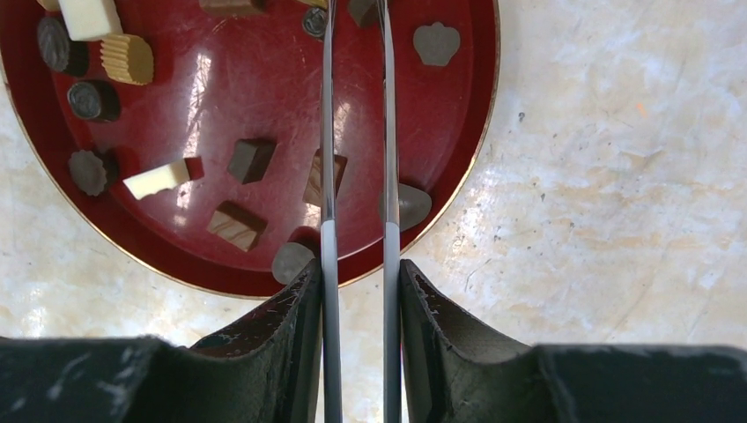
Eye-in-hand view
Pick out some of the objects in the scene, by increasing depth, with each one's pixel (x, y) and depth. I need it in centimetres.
caramel-colored ridged chocolate: [129, 59], 22.6 cm
dark chocolate: [314, 20], 22.8 cm
dark chocolate: [250, 160], 23.5 cm
dark chocolate: [62, 55], 23.8 cm
dark chocolate: [98, 100], 24.5 cm
white chocolate: [168, 176], 24.8 cm
red round tray: [218, 82], 25.0 cm
brown square chocolate: [312, 195], 25.0 cm
dark chocolate: [92, 172], 25.3 cm
brown square chocolate: [238, 226], 26.0 cm

